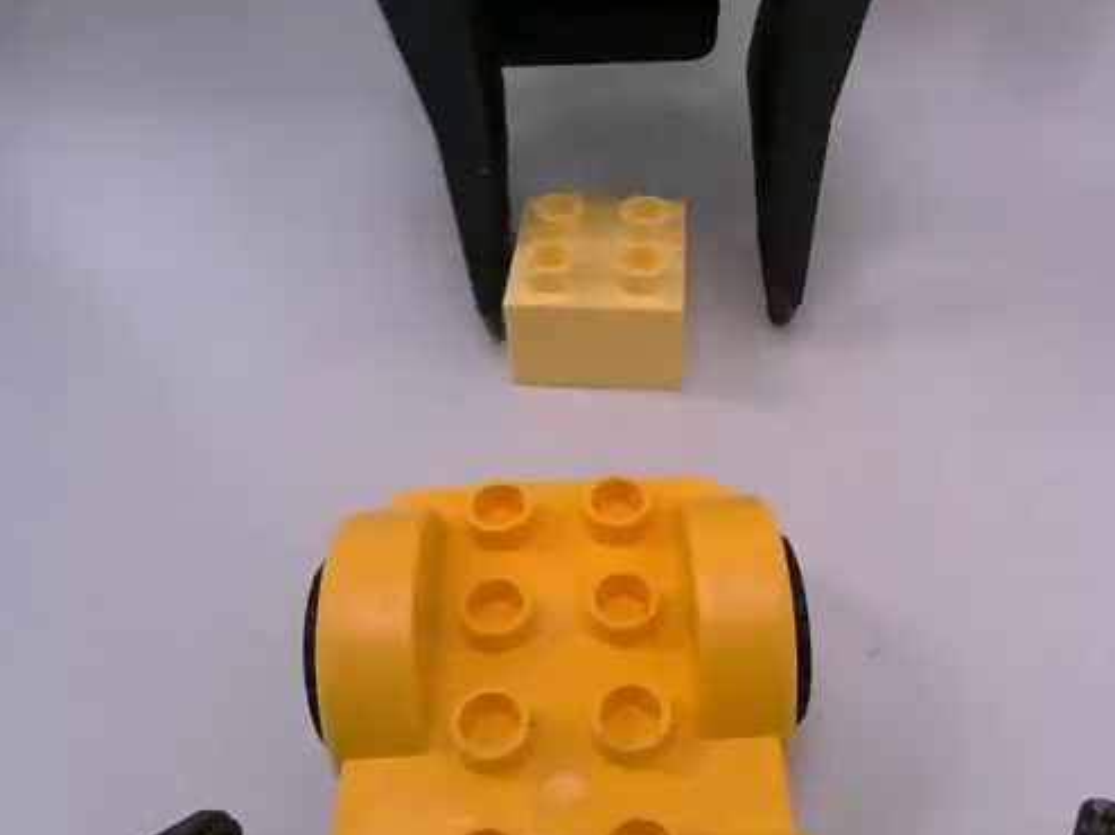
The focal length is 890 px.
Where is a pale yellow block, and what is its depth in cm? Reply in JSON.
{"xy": [596, 339], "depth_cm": 16.3}
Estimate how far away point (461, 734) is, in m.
0.101
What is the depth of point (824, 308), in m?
0.187
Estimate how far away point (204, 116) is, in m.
0.237
